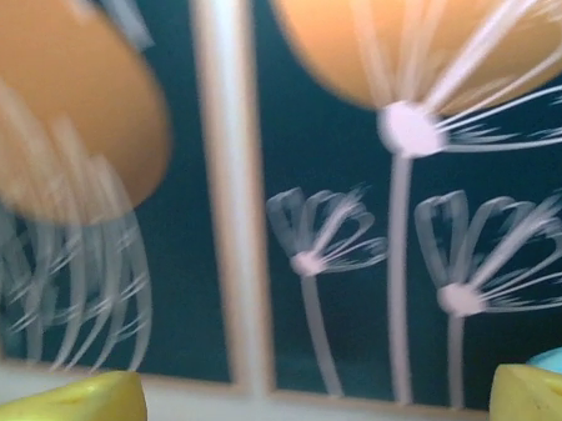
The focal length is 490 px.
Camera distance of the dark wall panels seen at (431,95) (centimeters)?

39.5

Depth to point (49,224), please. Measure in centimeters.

53.0

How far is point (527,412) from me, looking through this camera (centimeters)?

7.6

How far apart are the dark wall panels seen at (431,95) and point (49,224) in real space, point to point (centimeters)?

40.4

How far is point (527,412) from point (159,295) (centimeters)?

49.1

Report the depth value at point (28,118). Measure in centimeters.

48.5

